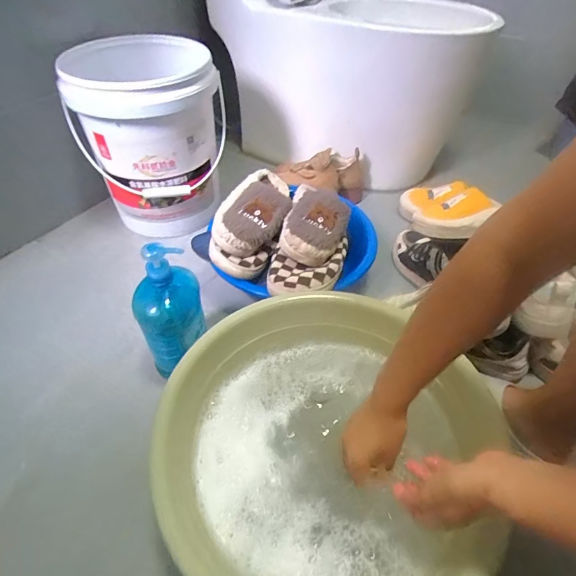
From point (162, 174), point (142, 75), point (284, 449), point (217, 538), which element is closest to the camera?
point (217, 538)

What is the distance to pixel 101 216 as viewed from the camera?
0.94 meters

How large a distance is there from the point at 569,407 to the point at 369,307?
29.0cm

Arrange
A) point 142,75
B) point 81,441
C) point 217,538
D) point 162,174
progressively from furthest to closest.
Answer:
point 142,75 > point 162,174 > point 81,441 > point 217,538

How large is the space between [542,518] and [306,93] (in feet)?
3.48

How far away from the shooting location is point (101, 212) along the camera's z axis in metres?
0.95

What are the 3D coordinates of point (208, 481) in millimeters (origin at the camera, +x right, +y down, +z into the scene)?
(-98, 237, 476)

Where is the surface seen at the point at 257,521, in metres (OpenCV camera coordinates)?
(-0.036, 0.269, 0.447)

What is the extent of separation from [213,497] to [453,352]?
32.5cm

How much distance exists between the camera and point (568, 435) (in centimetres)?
52.4

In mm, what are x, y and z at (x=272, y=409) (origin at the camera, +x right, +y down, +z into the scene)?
(-22, 170, 542)

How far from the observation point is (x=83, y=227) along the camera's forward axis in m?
0.93

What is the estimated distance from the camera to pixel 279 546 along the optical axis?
42.8 centimetres

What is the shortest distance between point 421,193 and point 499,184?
18.14 inches

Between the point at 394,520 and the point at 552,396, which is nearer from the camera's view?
the point at 394,520

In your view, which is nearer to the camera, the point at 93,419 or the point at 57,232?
the point at 93,419

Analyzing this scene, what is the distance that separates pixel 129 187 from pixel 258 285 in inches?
14.15

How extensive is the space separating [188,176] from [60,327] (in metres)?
0.40

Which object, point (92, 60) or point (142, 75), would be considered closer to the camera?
point (92, 60)

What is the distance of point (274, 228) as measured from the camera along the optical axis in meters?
0.70

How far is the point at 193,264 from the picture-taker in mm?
814

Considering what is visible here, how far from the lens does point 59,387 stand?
0.65 meters

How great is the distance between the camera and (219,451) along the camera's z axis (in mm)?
498
